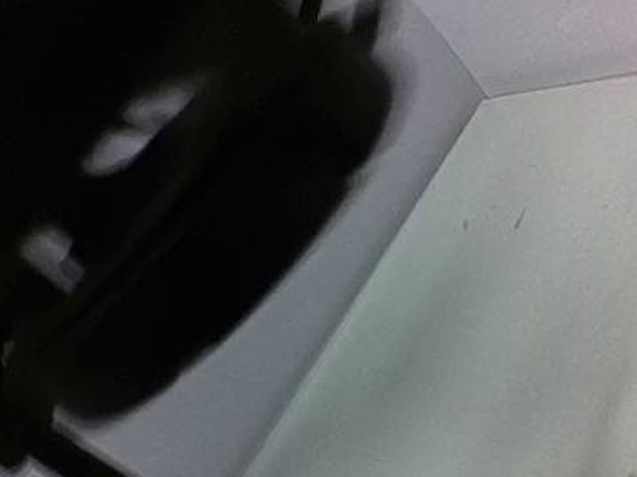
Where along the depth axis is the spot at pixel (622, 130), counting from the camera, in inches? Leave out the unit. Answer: 18.9
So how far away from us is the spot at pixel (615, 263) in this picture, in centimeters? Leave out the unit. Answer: 39.2
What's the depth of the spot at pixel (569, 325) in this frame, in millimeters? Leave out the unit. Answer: 387
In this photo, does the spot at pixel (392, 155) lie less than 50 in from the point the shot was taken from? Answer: Yes.
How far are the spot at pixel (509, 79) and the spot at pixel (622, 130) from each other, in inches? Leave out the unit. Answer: 8.3
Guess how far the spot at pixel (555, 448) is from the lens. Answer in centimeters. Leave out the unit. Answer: 33.1
